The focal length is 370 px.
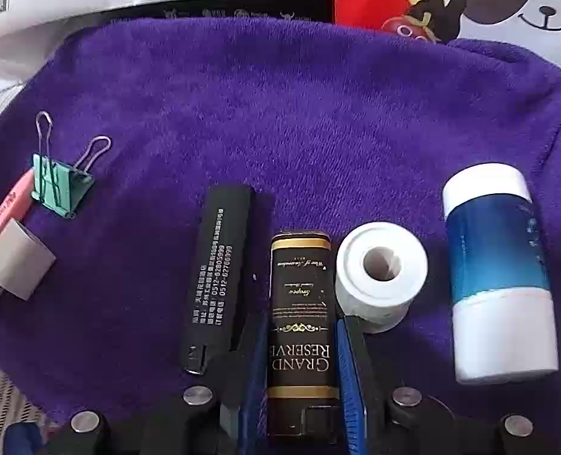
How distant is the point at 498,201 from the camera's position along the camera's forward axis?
110 mm

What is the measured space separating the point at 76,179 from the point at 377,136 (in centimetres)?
15.6

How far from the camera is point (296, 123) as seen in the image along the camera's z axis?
0.184 metres

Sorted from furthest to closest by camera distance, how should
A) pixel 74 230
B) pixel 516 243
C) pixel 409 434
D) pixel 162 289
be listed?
pixel 74 230, pixel 162 289, pixel 516 243, pixel 409 434

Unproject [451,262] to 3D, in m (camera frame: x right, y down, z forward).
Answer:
(0.060, 0.012, 0.119)

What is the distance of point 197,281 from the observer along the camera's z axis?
13.6 cm

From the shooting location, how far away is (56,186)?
0.559 feet

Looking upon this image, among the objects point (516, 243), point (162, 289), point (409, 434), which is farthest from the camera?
point (162, 289)

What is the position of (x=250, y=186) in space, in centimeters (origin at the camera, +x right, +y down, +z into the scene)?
(-1.3, -1.7, 15.5)

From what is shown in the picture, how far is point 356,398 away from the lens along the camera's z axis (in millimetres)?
80

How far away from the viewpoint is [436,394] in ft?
0.371

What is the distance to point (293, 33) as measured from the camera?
0.180 meters

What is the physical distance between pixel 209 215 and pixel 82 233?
75 mm

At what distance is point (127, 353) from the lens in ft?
0.447

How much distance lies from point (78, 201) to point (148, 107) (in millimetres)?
73

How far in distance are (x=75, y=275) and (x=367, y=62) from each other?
0.179 metres

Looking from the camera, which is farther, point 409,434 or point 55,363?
point 55,363

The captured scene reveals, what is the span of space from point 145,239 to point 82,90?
0.144 metres

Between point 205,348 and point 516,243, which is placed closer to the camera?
point 516,243

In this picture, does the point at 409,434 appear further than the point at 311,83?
No

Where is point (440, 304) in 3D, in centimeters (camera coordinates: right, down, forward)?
(6.1, 2.9, 12.9)

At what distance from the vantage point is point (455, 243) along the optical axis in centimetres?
11.8

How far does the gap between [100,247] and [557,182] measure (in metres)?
0.209
